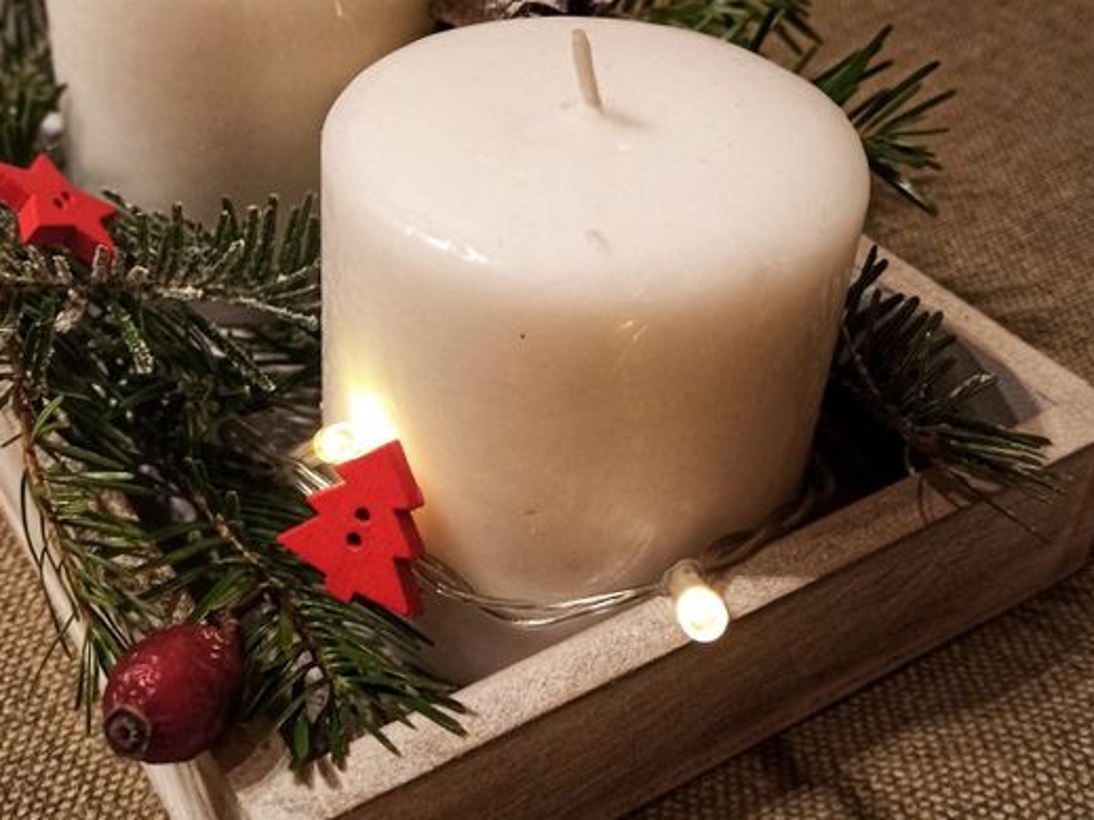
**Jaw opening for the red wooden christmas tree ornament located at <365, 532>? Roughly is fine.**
Roughly 2 cm

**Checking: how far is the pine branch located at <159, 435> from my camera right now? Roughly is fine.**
Roughly 43 cm

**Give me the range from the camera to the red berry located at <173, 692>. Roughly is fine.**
Roughly 36 cm

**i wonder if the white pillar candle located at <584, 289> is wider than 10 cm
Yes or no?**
No

